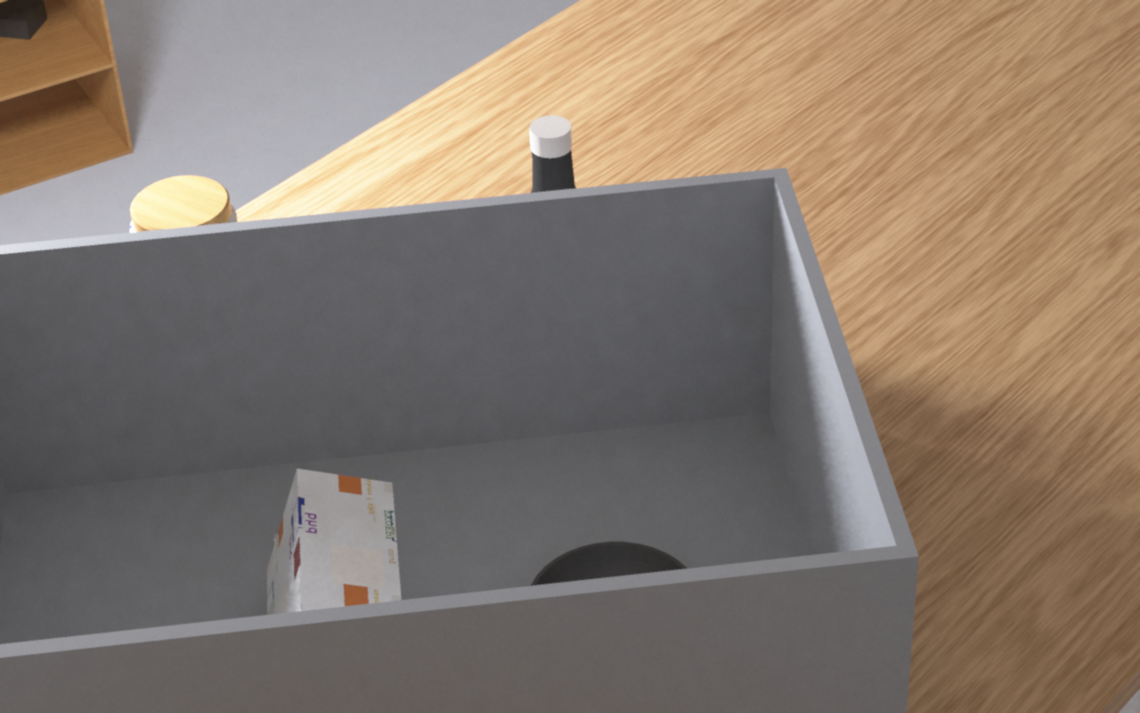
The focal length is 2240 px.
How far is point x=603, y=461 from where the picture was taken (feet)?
5.5
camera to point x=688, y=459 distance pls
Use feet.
5.5
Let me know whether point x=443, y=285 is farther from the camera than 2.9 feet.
yes
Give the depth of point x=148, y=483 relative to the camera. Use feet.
5.5
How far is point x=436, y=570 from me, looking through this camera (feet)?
5.2
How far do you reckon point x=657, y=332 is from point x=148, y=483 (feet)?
1.3
